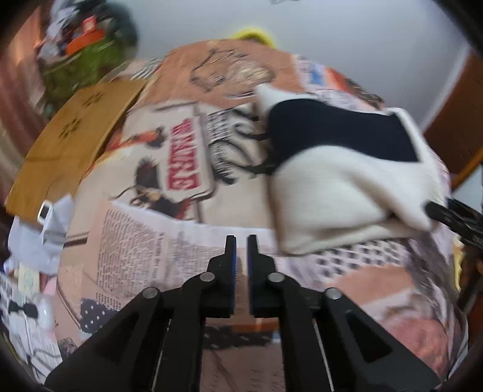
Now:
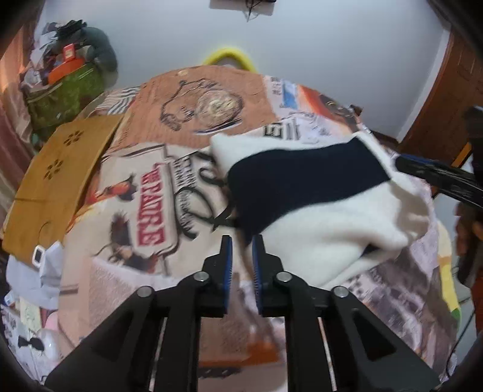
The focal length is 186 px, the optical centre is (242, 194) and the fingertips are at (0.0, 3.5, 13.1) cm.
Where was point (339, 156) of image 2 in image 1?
[377, 125]
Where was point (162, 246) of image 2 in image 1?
[195, 191]
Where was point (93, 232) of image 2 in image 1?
[114, 175]
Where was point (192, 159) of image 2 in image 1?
[227, 114]
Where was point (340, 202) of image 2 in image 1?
[374, 159]
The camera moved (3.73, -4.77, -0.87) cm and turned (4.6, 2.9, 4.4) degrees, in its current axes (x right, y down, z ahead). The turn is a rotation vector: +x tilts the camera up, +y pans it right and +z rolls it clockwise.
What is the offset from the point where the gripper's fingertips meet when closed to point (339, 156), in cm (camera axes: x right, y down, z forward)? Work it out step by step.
In image 1: (377, 125)
Lens distortion: too large to triangulate
Estimated depth ~ 21.3 cm
Right of the camera ~ 12.5 cm
Down from the camera ~ -4.9 cm
Offset = (right, down, depth) - fingertips = (12.5, -4.9, 21.3) - (0.0, 3.5, 13.1) = (12.5, -8.4, 8.2) cm
Between the fingers? no
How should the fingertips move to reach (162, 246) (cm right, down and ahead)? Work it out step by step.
In image 1: (195, 191)
Lens distortion: too large to triangulate
Estimated depth ~ 21.0 cm
Right of the camera ~ -10.0 cm
Down from the camera ~ 6.4 cm
Offset = (right, down, depth) - fingertips = (-10.0, 6.4, 21.0) - (0.0, 3.5, 13.1) = (-10.0, 2.9, 7.9) cm
Between the fingers? no
